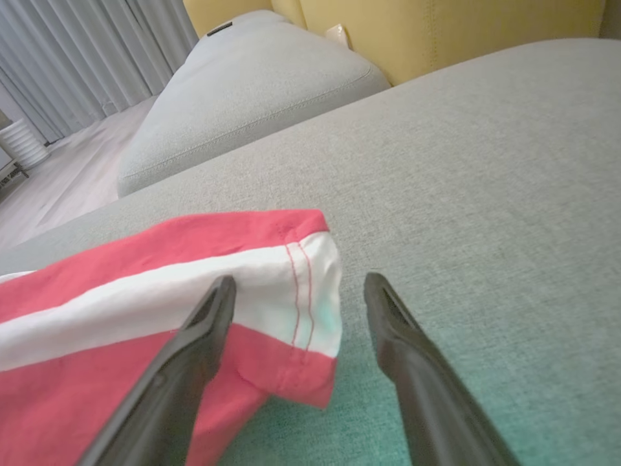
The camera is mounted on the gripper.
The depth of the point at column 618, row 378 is 4 inches.
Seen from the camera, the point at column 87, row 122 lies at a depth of 132 inches.
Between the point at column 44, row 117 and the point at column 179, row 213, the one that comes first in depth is the point at column 179, row 213.
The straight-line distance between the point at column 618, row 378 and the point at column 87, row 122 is 168 inches.
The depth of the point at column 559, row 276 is 5 inches.
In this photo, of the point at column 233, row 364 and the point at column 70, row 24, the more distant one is the point at column 70, row 24.
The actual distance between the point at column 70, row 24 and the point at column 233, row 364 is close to 159 inches.
